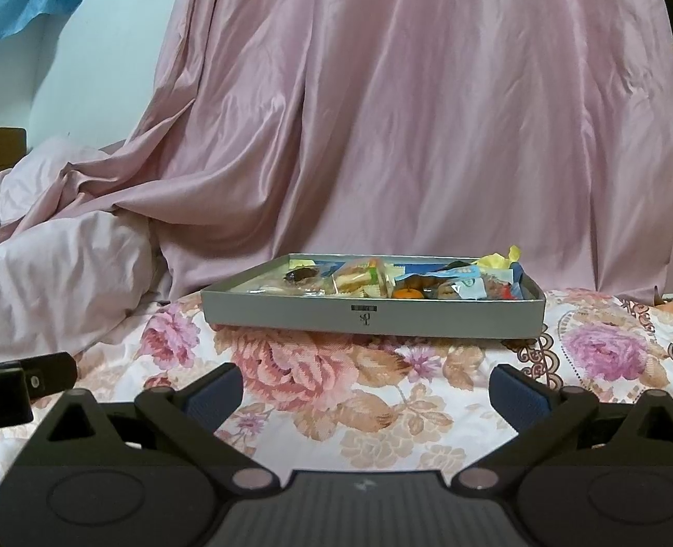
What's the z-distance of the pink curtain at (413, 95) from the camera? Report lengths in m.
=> 0.646m
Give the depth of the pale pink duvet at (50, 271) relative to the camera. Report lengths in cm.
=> 36.9cm
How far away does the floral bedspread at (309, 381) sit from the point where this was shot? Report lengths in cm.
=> 38.1cm
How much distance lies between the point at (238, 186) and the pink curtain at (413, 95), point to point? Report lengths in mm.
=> 358mm
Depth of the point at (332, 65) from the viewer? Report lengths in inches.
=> 22.9in
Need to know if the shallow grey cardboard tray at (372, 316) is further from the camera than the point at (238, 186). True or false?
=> false
